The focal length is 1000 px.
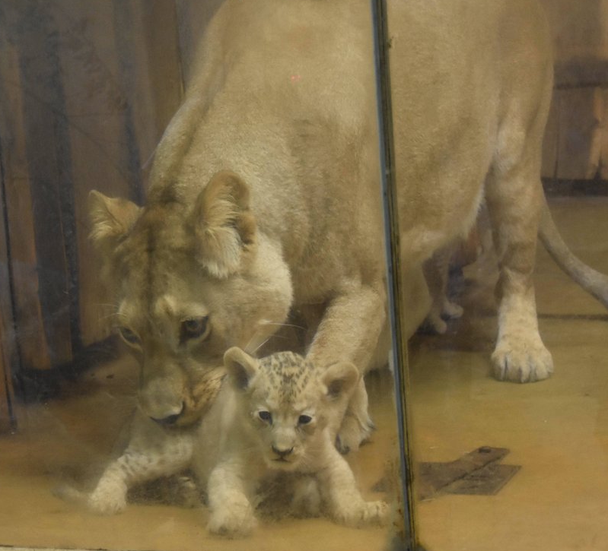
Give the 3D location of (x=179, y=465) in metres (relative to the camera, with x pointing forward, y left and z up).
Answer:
(2.44, 0.30, -0.47)

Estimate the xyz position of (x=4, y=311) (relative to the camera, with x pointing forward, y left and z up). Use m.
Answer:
(2.68, 0.81, -0.10)

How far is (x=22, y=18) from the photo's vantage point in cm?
253

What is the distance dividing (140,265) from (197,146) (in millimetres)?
322

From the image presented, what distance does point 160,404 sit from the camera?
240 cm

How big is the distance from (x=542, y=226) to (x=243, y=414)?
0.82m

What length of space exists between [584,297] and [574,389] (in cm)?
22

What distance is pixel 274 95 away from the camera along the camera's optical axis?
2.41 metres

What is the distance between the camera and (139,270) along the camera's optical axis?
7.81 feet

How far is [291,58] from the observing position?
2406 mm

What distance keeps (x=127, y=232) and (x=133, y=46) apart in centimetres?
46

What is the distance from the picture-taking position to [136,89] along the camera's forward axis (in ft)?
8.12

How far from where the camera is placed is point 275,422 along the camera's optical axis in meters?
2.32

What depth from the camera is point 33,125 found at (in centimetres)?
256

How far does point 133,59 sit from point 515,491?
140 centimetres

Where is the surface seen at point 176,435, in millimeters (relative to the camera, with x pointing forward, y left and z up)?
(2418, 309, -391)

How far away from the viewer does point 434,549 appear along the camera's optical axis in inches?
95.2

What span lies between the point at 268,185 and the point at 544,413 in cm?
85
